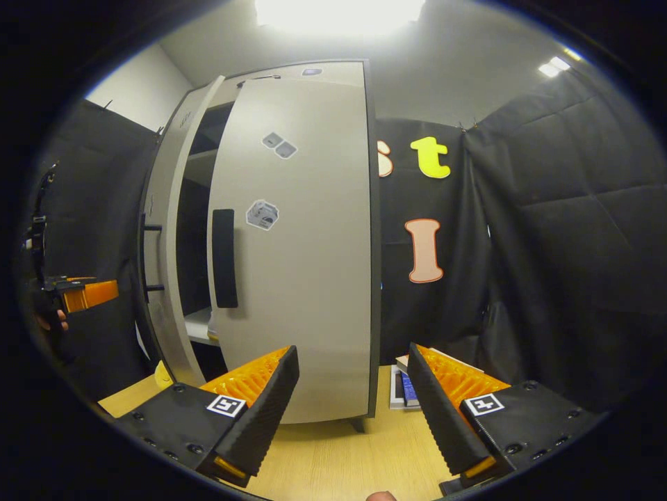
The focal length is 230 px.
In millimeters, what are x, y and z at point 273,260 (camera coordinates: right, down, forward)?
(-84, 16, 303)

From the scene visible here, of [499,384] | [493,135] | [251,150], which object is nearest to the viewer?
[499,384]

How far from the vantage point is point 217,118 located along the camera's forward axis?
450 mm

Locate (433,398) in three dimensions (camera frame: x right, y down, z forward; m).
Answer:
(0.046, 0.081, 0.077)

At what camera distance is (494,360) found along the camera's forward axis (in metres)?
0.719

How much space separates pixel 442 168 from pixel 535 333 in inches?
38.76

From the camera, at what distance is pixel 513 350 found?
2.116 ft

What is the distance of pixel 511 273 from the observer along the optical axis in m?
0.707

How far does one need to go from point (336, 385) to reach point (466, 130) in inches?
56.77

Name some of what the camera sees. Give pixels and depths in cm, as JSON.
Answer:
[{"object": "shoe cabinet", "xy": [296, 250], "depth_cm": 31.0}]

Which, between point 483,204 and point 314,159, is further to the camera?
point 483,204

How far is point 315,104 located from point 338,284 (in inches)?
13.70

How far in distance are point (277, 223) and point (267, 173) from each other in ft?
0.284

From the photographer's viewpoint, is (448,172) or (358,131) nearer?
(358,131)

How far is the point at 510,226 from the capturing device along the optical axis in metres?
0.708

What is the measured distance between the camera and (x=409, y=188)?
976mm

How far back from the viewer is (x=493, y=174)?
775 mm

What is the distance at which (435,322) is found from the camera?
920 mm
